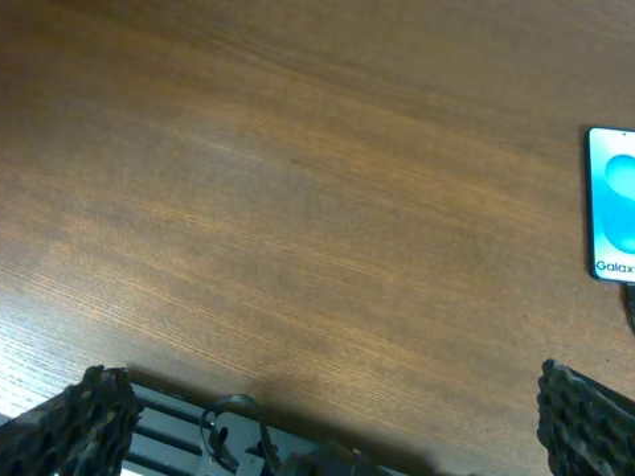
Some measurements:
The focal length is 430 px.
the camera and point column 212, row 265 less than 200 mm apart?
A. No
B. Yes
A.
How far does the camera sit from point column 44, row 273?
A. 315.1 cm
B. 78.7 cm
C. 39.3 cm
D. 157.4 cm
C.
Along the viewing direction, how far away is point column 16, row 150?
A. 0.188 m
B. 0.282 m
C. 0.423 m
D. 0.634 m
C.
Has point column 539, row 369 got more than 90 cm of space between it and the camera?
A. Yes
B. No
B.
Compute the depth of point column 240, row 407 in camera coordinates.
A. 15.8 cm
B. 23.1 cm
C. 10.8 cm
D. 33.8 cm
D.
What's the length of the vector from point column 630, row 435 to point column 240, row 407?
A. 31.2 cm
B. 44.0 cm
A.
